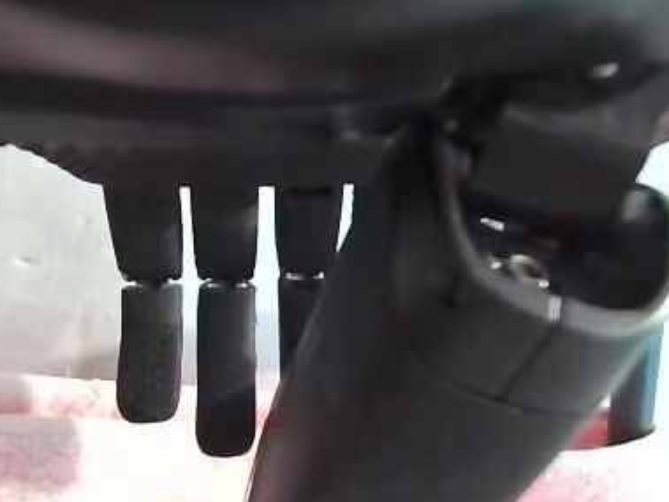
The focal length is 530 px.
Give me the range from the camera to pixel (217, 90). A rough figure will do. Pixel (217, 90) sits about 2 inches away.
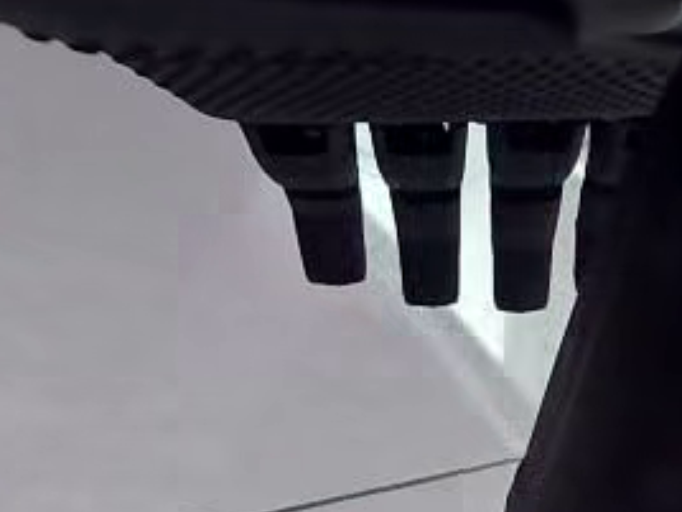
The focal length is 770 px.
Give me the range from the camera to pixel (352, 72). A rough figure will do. Pixel (352, 72) sits about 3 inches away.
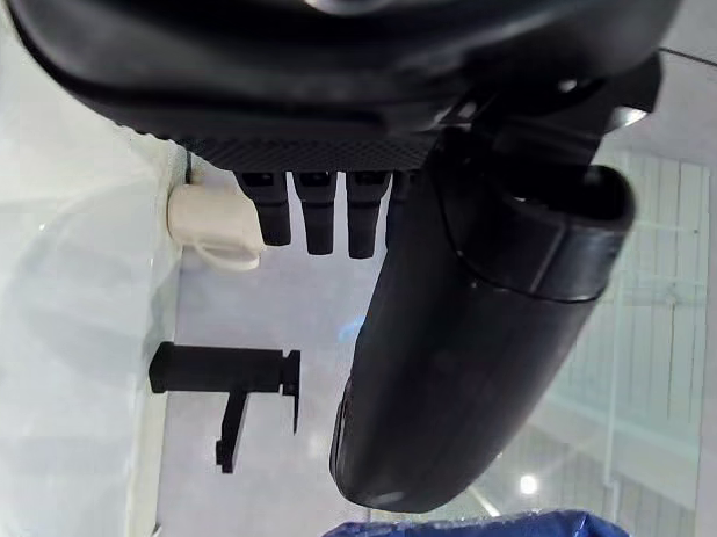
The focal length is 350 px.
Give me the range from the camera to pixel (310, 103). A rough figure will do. Pixel (310, 103) sits about 2 inches away.
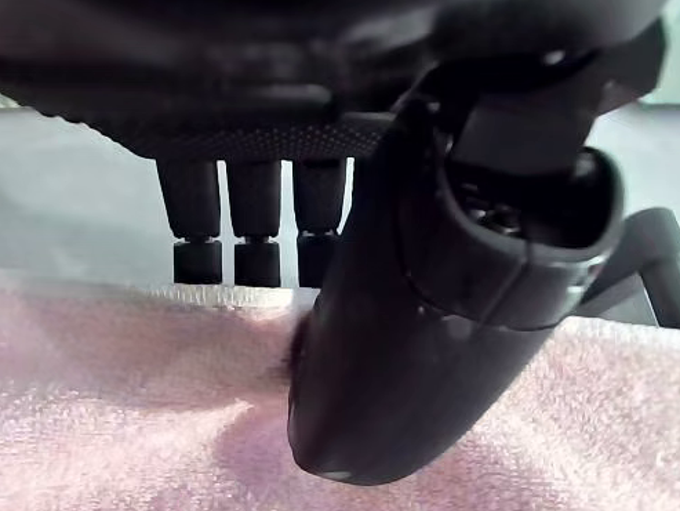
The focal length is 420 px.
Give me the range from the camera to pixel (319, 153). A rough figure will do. Pixel (319, 153) sits about 3 inches away.
